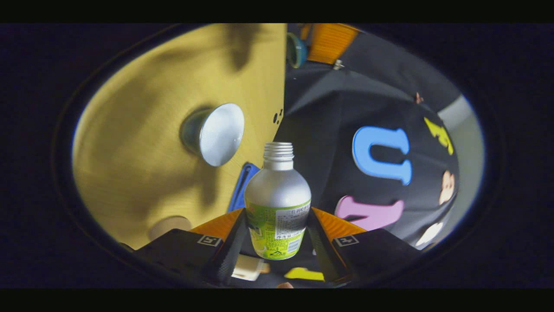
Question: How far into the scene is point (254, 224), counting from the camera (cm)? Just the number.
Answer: 11

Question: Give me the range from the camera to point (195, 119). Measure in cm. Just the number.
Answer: 12

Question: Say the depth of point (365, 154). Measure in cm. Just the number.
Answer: 45

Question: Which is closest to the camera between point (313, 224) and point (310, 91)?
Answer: point (313, 224)

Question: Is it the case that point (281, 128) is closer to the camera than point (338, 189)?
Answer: no

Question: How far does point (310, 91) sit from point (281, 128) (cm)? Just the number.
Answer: 29

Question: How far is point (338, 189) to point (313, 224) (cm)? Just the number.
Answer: 38

